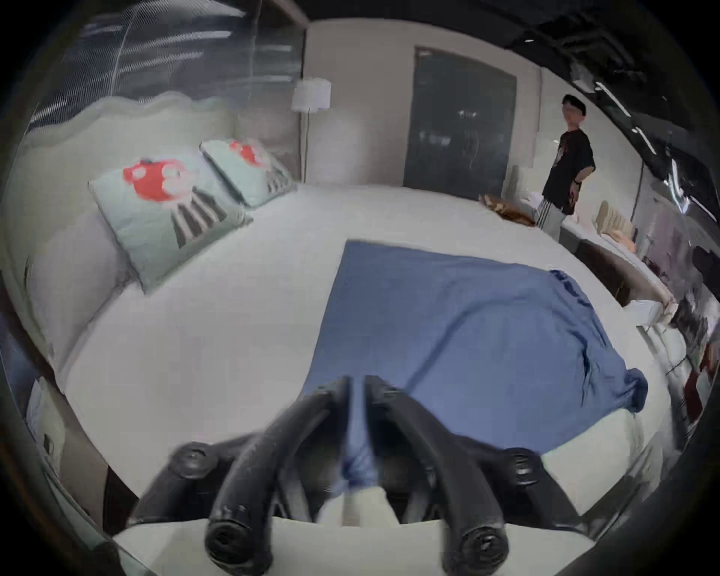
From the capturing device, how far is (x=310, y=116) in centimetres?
208.6

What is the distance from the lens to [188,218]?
15.71 inches

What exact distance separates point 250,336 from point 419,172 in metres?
2.879

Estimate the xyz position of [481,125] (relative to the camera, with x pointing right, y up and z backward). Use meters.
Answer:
(1.571, 2.110, -1.955)

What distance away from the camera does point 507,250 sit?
0.577 metres

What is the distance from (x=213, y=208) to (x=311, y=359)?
0.509m

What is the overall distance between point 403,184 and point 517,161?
5.770 ft

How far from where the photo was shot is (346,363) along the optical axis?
24.9cm

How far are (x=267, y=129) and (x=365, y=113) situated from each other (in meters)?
1.253

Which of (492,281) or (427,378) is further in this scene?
(492,281)

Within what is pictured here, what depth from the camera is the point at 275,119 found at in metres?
1.571

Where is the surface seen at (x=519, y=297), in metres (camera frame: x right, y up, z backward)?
(0.336, -0.022, -0.372)

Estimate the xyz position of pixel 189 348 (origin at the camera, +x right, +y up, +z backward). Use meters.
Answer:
(-0.247, -0.088, -0.235)

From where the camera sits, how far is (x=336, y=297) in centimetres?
34.9

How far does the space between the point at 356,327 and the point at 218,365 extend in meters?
0.197

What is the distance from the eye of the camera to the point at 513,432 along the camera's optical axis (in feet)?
0.550

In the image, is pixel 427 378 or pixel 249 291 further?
pixel 249 291

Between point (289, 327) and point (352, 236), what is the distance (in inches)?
13.12

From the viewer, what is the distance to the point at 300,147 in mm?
2282

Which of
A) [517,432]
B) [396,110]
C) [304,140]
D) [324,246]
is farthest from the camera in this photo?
[304,140]

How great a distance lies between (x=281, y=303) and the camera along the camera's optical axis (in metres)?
0.329

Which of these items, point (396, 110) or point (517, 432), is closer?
point (517, 432)

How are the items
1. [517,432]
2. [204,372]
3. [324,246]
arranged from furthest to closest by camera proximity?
[324,246], [204,372], [517,432]
